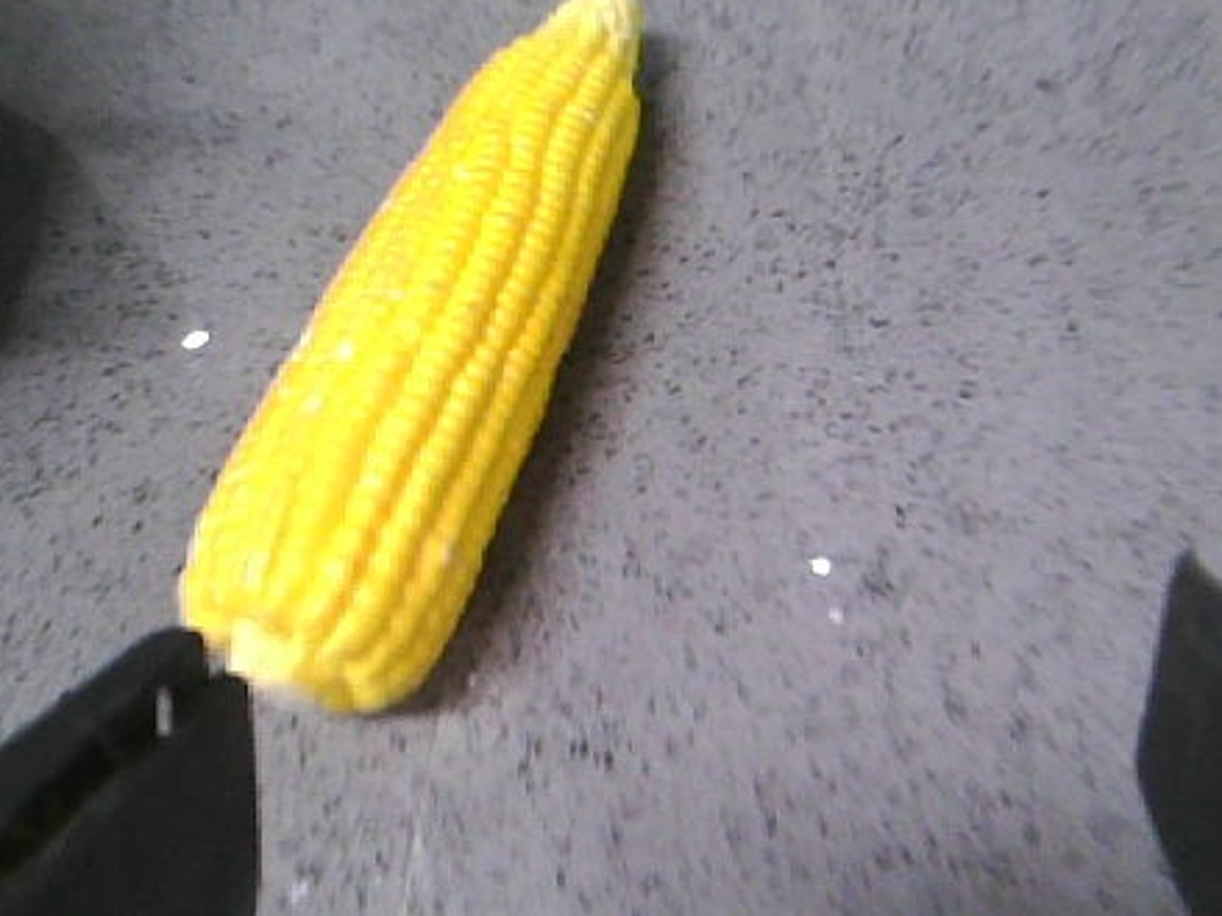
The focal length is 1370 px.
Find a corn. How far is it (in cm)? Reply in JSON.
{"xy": [346, 524], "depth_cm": 24.3}
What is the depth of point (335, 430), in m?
0.250
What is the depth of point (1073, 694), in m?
0.247
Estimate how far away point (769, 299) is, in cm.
30.9
